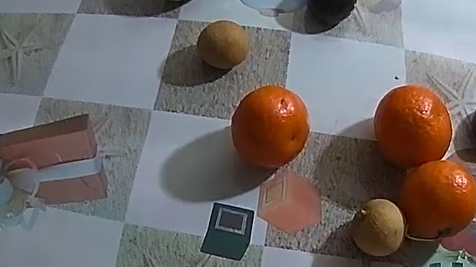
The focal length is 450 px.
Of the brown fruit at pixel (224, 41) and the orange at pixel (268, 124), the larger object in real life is the orange.
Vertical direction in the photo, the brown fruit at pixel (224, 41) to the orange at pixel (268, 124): down.
